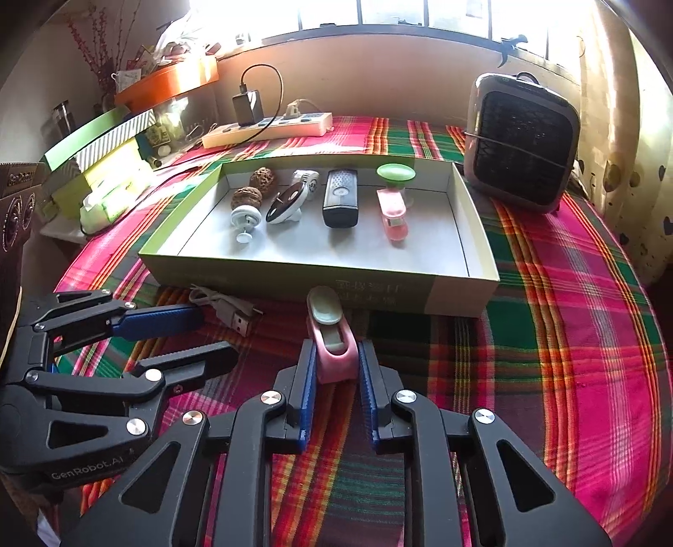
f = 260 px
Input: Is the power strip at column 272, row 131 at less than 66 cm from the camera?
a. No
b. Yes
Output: b. Yes
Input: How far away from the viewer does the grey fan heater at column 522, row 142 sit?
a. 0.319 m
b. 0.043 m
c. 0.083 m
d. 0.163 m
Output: d. 0.163 m
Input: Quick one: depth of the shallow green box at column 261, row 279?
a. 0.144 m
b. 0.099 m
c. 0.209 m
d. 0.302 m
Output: a. 0.144 m
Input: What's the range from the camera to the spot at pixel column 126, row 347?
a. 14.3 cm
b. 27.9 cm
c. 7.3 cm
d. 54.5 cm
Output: a. 14.3 cm
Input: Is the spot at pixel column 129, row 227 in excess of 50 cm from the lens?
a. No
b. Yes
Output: a. No
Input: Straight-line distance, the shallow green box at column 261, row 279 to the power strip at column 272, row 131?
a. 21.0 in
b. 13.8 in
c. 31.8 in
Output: b. 13.8 in
